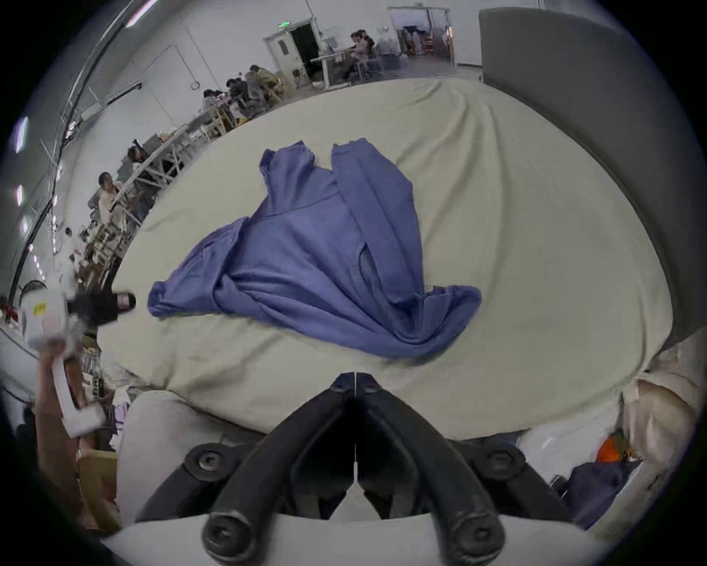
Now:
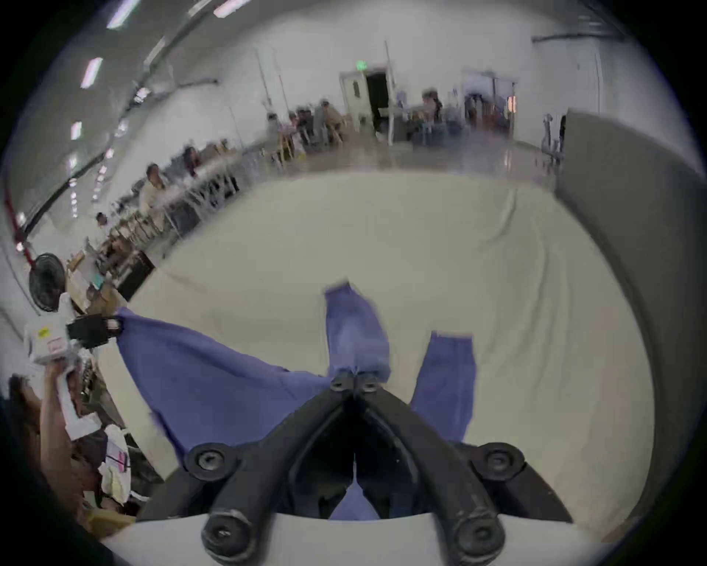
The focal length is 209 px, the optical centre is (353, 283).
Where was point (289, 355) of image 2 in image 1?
[256, 201]
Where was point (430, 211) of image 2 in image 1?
[360, 102]
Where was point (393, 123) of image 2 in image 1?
[327, 68]
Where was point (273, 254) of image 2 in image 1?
[233, 165]
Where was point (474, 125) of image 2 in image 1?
[413, 54]
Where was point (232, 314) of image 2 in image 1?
[206, 210]
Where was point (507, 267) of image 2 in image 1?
[430, 113]
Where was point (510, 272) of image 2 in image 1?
[432, 114]
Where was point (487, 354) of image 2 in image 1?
[419, 149]
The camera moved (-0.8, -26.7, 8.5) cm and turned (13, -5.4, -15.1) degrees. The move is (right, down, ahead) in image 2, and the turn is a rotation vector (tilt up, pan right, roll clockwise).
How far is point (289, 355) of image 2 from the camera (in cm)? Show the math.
In image 1: (256, 201)
Lens distortion: too large to triangulate
Depth ≈ 37.8 cm
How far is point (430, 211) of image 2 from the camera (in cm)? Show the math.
In image 1: (360, 102)
Lens distortion: too large to triangulate
Depth ≈ 65.7 cm
